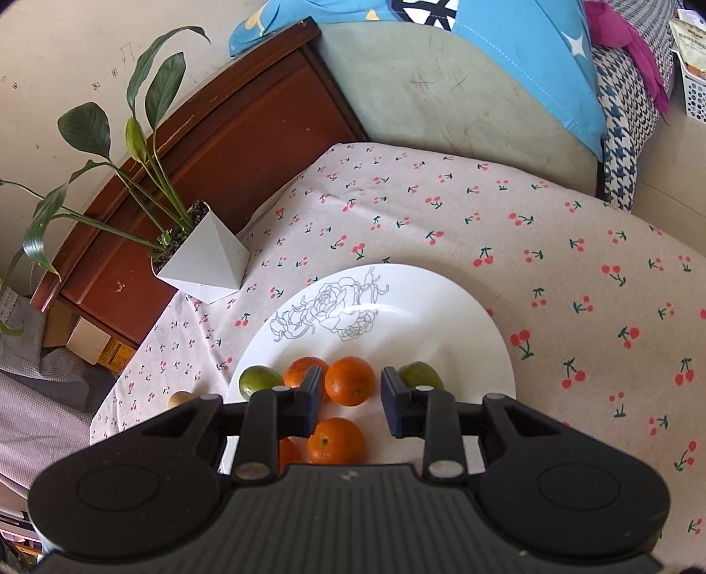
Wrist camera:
Question: What is the distance between the orange seen at (349, 380) and the spot at (291, 448), measured point to point (cm)?
Answer: About 5.9 cm

Question: Can you see whether the spot at (479, 325) or the spot at (291, 260) is farther from the camera?
Answer: The spot at (291, 260)

Question: Now determine: the spot at (245, 90) or the spot at (502, 409), which is farther from the camera?
Answer: The spot at (245, 90)

Question: In this photo, does the orange seen at (349, 380) lie less than 40 cm from the point the shot was taken from? Reply YES or NO.
Answer: YES

Question: How far away does the green fruit seen at (419, 375) sit from the point where this was shot (cm)?
Answer: About 16.1 cm

